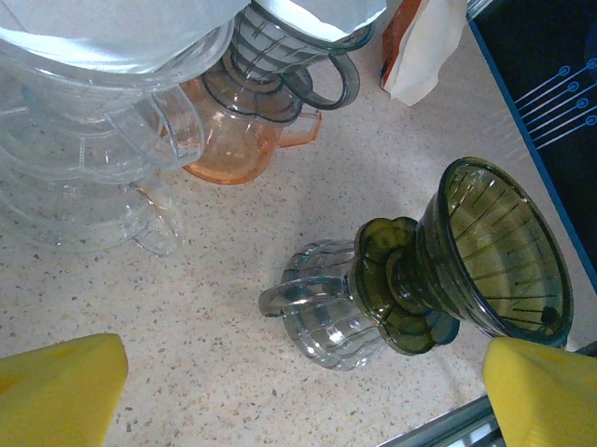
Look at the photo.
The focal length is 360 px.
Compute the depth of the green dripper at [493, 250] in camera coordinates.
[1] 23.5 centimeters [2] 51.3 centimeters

1

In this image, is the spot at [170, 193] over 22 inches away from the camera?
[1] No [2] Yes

1

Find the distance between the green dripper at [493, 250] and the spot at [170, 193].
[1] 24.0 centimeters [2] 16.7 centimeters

1

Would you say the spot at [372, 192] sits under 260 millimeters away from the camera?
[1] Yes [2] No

2

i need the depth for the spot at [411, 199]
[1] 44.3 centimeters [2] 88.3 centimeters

1

